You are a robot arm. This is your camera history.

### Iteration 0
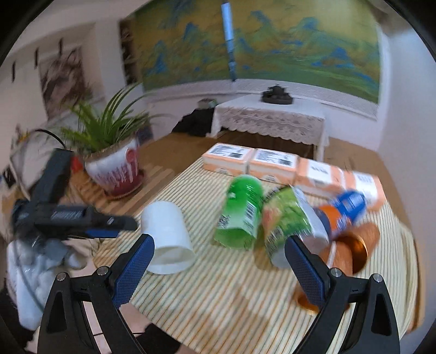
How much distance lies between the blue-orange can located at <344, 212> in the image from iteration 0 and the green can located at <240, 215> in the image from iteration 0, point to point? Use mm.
167 mm
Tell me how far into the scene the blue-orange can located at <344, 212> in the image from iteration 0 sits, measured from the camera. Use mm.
208 mm

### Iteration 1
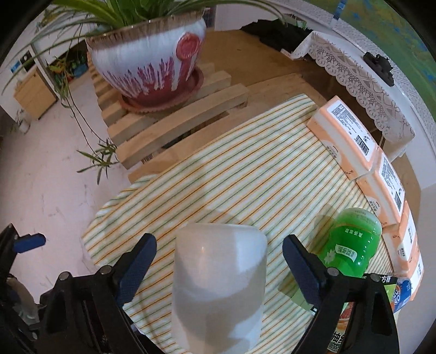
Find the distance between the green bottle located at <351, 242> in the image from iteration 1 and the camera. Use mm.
119 mm
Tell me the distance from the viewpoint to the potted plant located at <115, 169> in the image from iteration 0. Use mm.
345 mm
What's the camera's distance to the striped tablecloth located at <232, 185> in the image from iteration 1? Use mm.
184 mm
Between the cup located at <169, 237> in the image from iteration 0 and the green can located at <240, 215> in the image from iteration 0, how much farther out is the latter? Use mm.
32 mm
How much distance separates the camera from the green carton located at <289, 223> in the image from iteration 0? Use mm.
185 mm
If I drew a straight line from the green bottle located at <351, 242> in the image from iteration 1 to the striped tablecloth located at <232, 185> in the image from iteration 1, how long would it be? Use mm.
143 mm
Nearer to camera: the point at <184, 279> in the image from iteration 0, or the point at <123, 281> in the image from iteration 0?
the point at <123, 281> in the image from iteration 0
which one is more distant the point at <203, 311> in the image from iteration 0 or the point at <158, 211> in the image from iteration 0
the point at <158, 211> in the image from iteration 0
